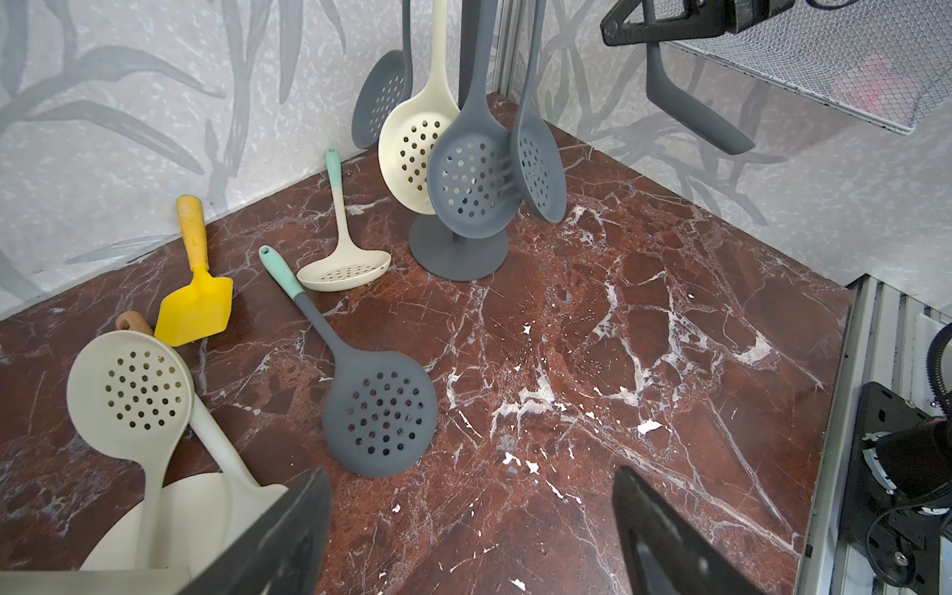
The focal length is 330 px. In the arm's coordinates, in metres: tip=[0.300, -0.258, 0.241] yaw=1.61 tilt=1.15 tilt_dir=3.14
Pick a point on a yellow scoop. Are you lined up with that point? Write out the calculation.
Yellow scoop: pixel (196, 308)
Where the gripper would land if lowered straight down: (447, 547)
Offset right in the picture ~ -0.277 m
Offset up in the picture ~ 0.192 m
Picture right, in the arm's axes = (cos(yaw), sin(yaw)) = (cos(1.61), sin(1.61)) = (-0.039, 0.999)
Picture up, in the arm's axes = (-sin(yaw), cos(yaw)) = (-0.999, -0.039)
Move = offset right * picture right + offset up * picture up = -0.277 * (-0.039, 0.999) + 0.192 * (-0.999, -0.039) = (-0.181, -0.284) m
Target = tip + move = (0.300, -0.258) + (-0.181, -0.284) = (0.119, -0.542) m
Distance to move = sqrt((-0.181)**2 + (-0.284)**2) = 0.337 m
Lined up (within 0.02 m)? 0.337 >= 0.02, so no
